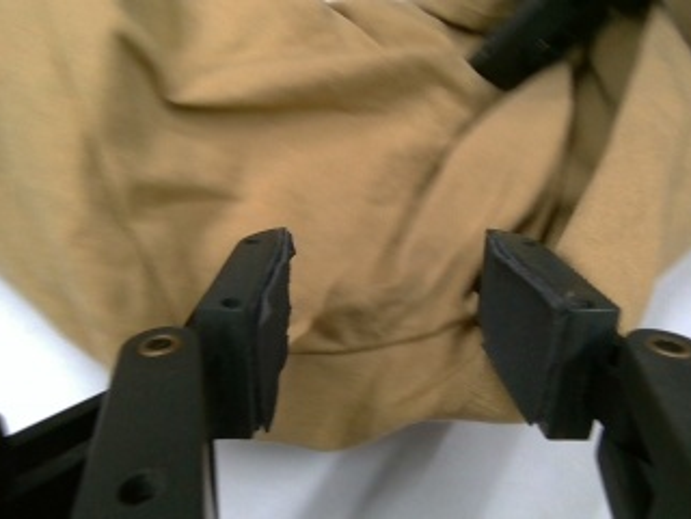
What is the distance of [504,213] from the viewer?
125mm

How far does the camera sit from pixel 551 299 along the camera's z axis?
0.237ft

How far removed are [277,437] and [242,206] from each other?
6.3 cm

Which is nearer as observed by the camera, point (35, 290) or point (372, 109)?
point (35, 290)

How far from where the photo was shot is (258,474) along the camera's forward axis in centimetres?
12.3

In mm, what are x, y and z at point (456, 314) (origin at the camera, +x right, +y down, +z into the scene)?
(27, 14, 115)

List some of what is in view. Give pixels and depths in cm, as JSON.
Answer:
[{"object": "tan cloth", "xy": [219, 139], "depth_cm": 13.8}]

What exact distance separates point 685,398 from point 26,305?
0.549 ft

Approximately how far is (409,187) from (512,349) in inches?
2.57

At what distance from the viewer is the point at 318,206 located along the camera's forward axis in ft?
0.43

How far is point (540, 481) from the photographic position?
0.398 feet

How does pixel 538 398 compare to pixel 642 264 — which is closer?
pixel 538 398

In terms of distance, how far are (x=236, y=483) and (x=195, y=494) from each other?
0.274ft

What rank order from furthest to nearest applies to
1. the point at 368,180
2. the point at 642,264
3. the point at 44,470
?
the point at 368,180
the point at 642,264
the point at 44,470

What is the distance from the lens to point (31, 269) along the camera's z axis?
116 millimetres

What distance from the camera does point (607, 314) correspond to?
0.07 m

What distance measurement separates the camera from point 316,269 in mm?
121

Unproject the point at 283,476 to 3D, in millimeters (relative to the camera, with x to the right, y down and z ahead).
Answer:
(-16, 57, 122)
